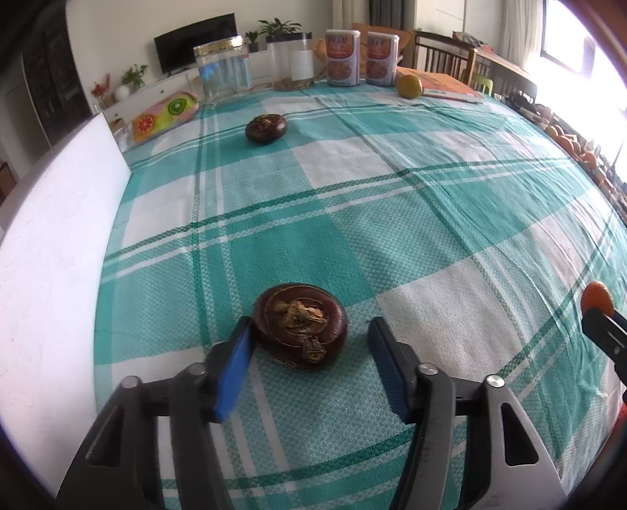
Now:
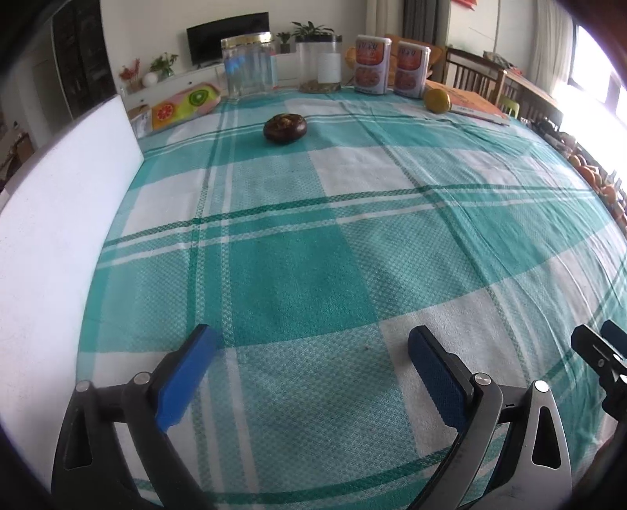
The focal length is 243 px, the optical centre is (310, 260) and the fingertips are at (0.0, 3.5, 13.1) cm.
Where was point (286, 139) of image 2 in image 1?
[268, 138]
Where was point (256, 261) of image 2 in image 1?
[257, 255]
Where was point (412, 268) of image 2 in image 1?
[400, 246]
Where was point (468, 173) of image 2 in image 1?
[444, 153]
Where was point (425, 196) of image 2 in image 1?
[405, 179]
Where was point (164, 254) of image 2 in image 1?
[167, 259]
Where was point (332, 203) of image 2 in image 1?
[319, 194]
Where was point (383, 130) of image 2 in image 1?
[359, 121]
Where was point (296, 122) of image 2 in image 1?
[276, 121]
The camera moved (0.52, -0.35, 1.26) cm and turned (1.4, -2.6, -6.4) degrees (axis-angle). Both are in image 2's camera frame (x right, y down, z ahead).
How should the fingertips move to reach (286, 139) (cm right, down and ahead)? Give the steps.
In image 1: (268, 138)
Lens distortion: too large to triangulate
Depth by eye ~ 22.4 cm
Right of the camera ~ -2.4 cm
Down from the camera ~ -12.3 cm
Offset = (right, down, depth) - fingertips = (-2.4, -12.3, 22.4) - (0.0, 3.5, 13.1) = (-2.4, -15.8, 9.3) cm
Would closing now pinch that exact spot? no
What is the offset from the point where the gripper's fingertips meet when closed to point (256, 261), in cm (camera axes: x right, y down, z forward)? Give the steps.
In image 1: (257, 255)
Lens distortion: small
With the camera's turn undone = (257, 255) rotated by (-1.4, 2.6, 6.4) degrees = (269, 256)
Parallax in x = 269 - 256 = 13 px
Pixels from centre = 269 - 310 = -41 px
Depth = (focal length * move right - pixels from centre * move ahead) / parallax = (243 * 0.52 - (-41) * 1.26) / 13 = (126.36 - (-51.66)) / 13 = 178.02 / 13 = 13.7 cm
Right of the camera = (x - centre x) * depth / focal length = (256 - 310) * 13.7 / 243 = -3.0 cm
Down from the camera = (y - centre y) * depth / focal length = (261 - 260) * 13.7 / 243 = 0.1 cm
Offset = (right, down, depth) - fingertips = (-3.0, 0.1, 13.7) - (0.0, 3.5, 13.1) = (-3.0, -3.4, 0.6) cm
Would closing now pinch that exact spot? no
